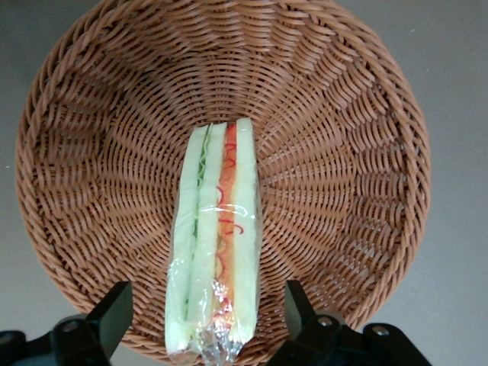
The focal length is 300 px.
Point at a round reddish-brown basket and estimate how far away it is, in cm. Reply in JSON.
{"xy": [142, 72], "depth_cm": 22.9}
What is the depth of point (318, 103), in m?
0.234
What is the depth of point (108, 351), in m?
0.122
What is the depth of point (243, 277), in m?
0.160
